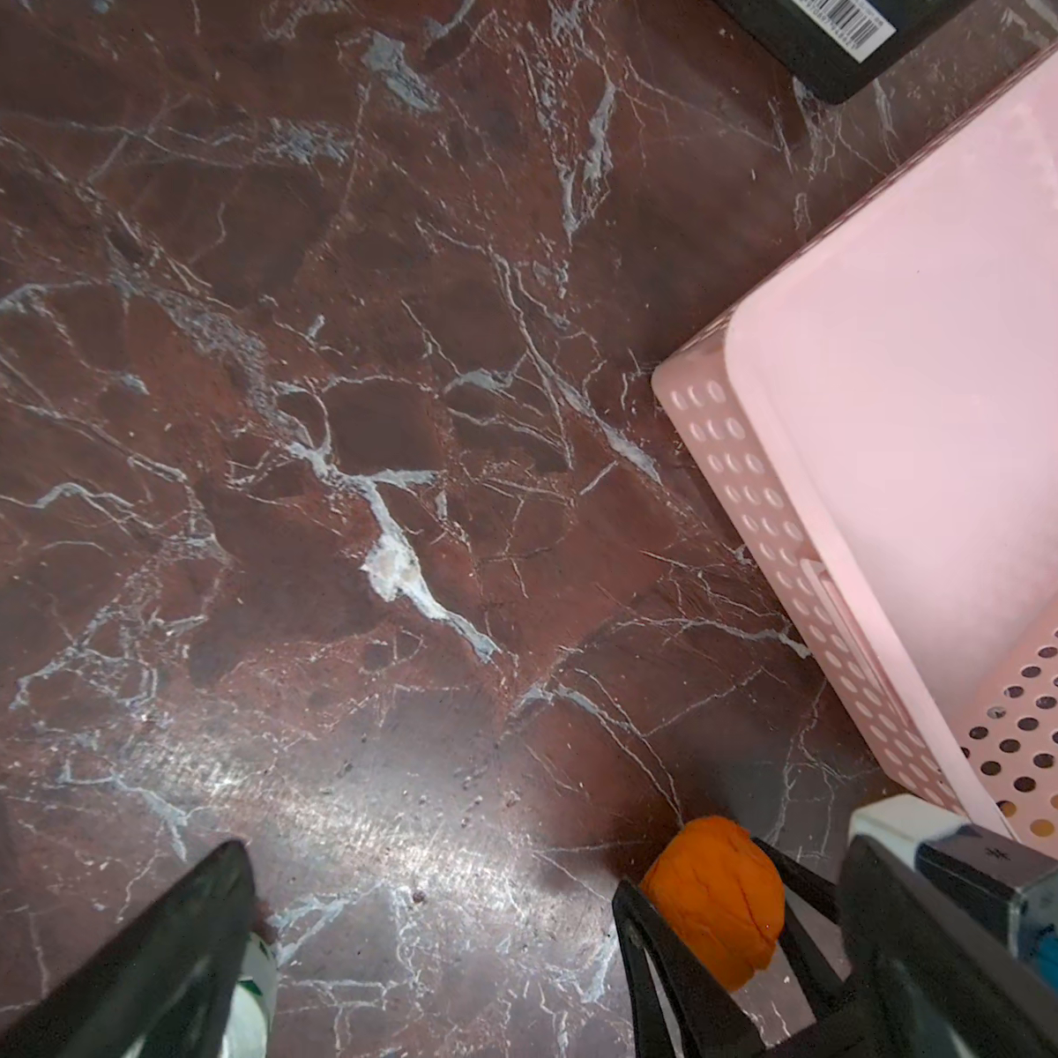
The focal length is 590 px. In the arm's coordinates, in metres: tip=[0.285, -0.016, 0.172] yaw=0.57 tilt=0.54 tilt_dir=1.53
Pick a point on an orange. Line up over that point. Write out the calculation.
Orange: pixel (714, 883)
Where the gripper would land: (419, 646)
Error right in the image ≈ 0.107 m
Error up in the image ≈ -0.085 m
Image right, in the arm's axes = (cos(yaw), sin(yaw)) = (cos(0.57), sin(0.57)) = (0.842, 0.540)
Image up, in the arm's axes = (-sin(yaw), cos(yaw)) = (-0.540, 0.842)
Move = error right * image right + error up * image up = 0.107 * (0.842, 0.540) + (-0.085) * (-0.540, 0.842) = (0.136, -0.014) m
New position = tip + move = (0.285, -0.016) + (0.136, -0.014) = (0.421, -0.030) m
Distance to move = sqrt(0.136^2 + (-0.014)^2) = 0.137 m
Already lined up (within 0.02 m)? 0.137 >= 0.02, so no
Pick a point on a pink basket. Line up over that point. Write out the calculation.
Pink basket: pixel (1025, 614)
Where the gripper would land: (419, 646)
Error right in the image ≈ 0.331 m
Error up in the image ≈ -0.004 m
Image right, in the arm's axes = (cos(yaw), sin(yaw)) = (cos(0.57), sin(0.57)) = (0.842, 0.540)
Image up, in the arm's axes = (-sin(yaw), cos(yaw)) = (-0.540, 0.842)
Move = error right * image right + error up * image up = 0.331 * (0.842, 0.540) + (-0.004) * (-0.540, 0.842) = (0.281, 0.175) m
New position = tip + move = (0.285, -0.016) + (0.281, 0.175) = (0.566, 0.159) m
Distance to move = sqrt(0.281^2 + 0.175^2) = 0.331 m
Already lined up (within 0.02 m)? 0.331 >= 0.02, so no
